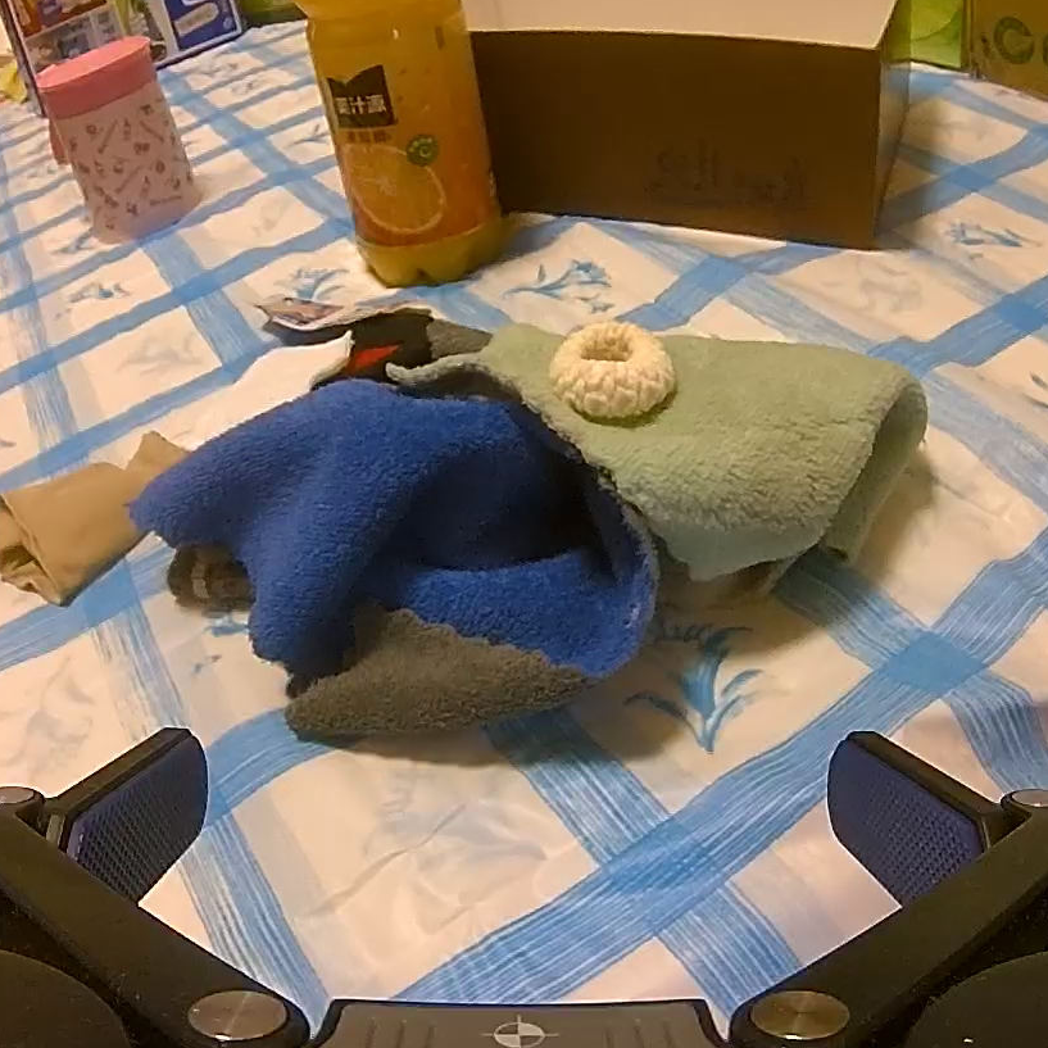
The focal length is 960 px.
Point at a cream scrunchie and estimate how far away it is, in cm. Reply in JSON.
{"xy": [612, 375], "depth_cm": 29.8}
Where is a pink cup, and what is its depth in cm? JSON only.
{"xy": [118, 143], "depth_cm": 60.5}
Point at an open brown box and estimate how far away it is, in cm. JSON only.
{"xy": [686, 121], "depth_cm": 48.3}
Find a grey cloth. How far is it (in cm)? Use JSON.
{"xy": [430, 694], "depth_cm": 29.3}
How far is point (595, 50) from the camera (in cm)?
47.3
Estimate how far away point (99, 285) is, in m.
0.601
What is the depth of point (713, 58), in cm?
45.0
